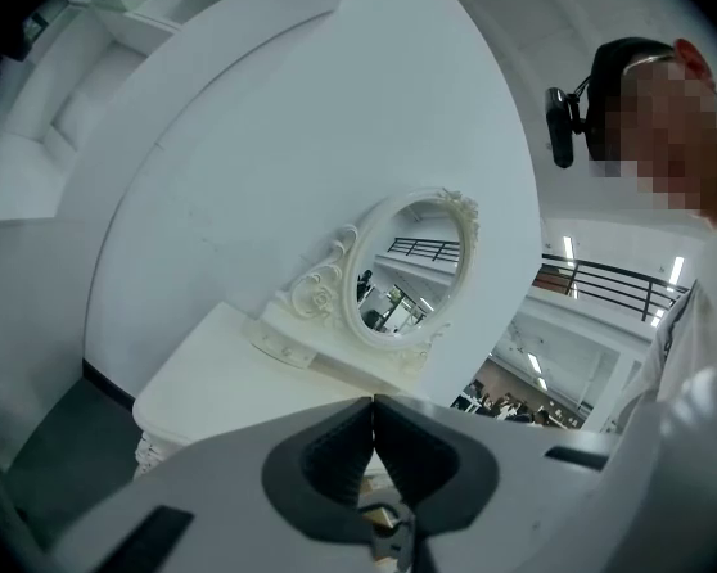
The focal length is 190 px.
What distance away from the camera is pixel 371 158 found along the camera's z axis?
601 millimetres

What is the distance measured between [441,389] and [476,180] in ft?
3.679

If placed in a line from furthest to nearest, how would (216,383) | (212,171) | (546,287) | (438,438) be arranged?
(546,287) → (212,171) → (216,383) → (438,438)

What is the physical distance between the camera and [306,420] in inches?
2.94

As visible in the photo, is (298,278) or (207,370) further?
(298,278)

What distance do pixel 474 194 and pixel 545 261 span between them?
362.6 centimetres

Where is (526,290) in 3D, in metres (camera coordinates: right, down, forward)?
(1.162, 0.013, 1.078)

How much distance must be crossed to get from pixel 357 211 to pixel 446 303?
54.9 centimetres

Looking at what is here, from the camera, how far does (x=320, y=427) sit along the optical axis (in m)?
0.069

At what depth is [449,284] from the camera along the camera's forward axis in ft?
2.807

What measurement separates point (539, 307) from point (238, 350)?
3.785m

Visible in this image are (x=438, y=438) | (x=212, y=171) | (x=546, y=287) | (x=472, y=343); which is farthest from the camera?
(x=546, y=287)

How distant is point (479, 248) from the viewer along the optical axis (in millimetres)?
826

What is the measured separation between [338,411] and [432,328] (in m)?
0.810

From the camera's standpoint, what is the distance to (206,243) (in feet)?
1.678

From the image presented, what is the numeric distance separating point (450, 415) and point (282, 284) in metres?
0.616

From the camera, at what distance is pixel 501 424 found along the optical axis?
5.5 centimetres

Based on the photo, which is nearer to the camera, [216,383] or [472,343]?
[216,383]

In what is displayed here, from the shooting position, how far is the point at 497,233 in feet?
2.787

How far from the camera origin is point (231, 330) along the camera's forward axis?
1.506 ft

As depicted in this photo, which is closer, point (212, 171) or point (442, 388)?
point (212, 171)

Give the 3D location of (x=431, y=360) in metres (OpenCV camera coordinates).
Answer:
(0.355, 0.362, 0.869)

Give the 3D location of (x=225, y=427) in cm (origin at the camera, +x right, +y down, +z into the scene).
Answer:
(-20.4, 20.6, 21.9)
